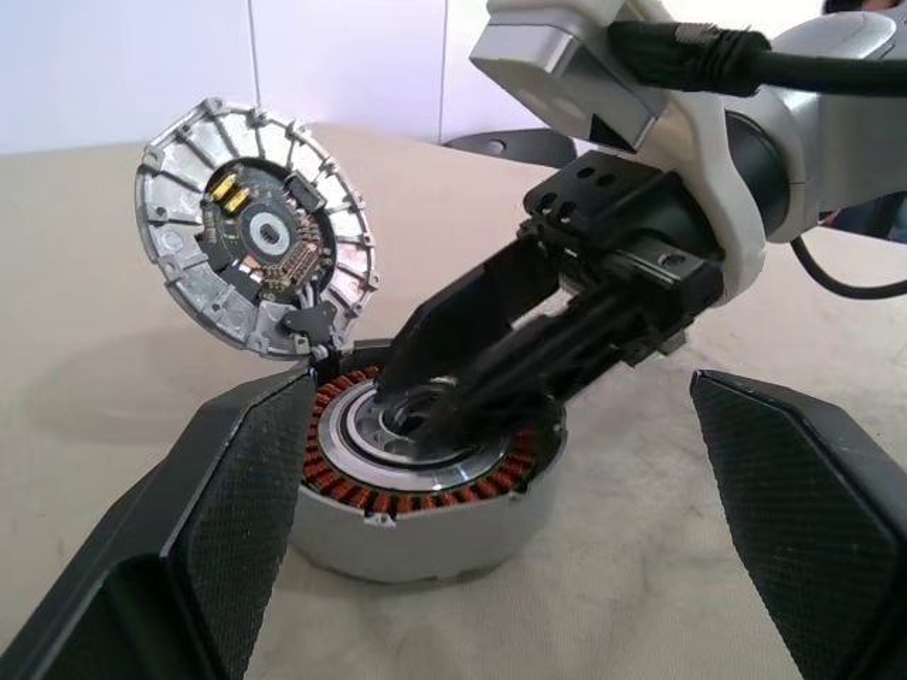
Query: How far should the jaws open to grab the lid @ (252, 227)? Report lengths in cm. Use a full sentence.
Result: The true width of the lid @ (252, 227) is 8.4 cm.
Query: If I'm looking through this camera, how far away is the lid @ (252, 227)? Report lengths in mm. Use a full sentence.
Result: From the lens, the lid @ (252, 227) is about 177 mm away.
